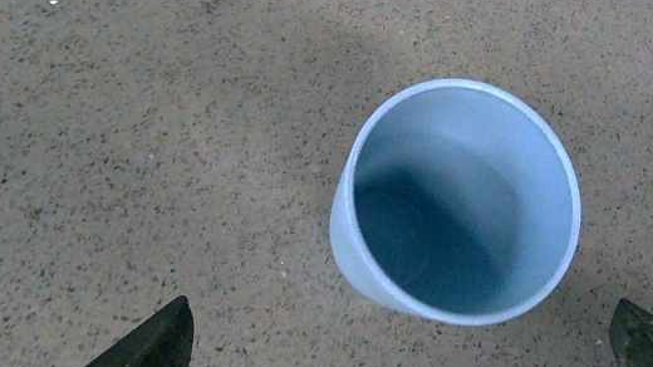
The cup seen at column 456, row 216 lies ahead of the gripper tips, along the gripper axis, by 120 millimetres.
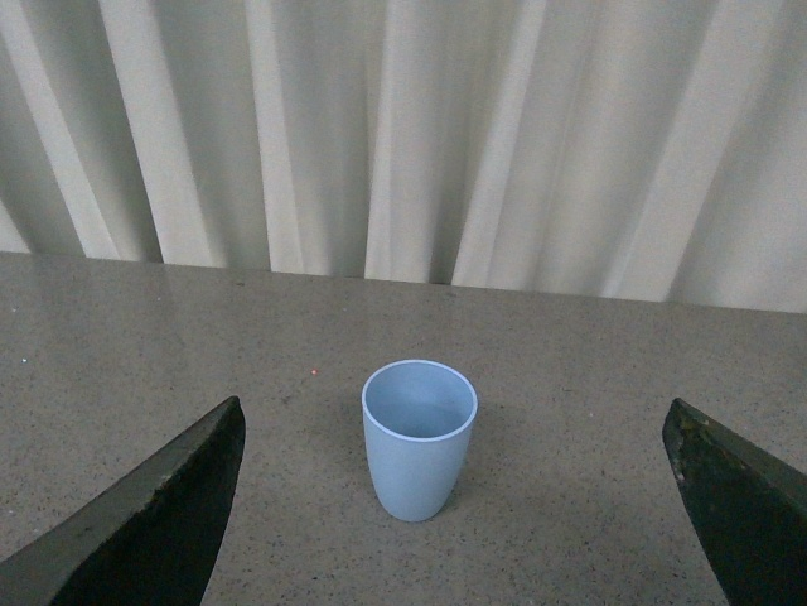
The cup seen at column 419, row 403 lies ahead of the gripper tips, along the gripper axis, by 221 millimetres.
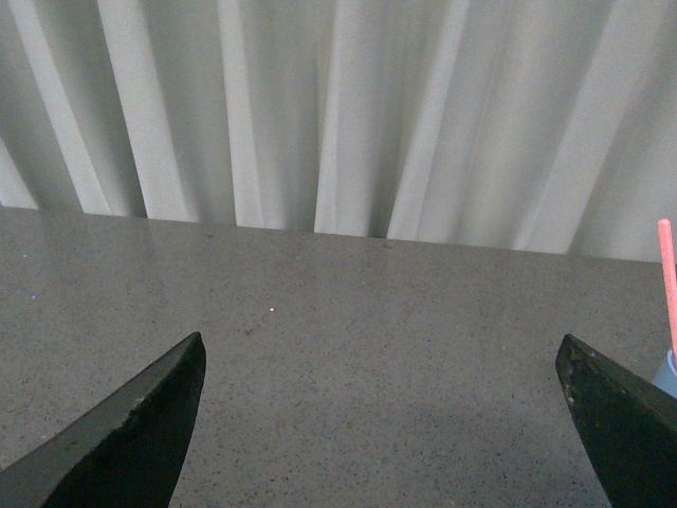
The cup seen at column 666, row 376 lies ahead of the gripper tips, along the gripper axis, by 161 millimetres.
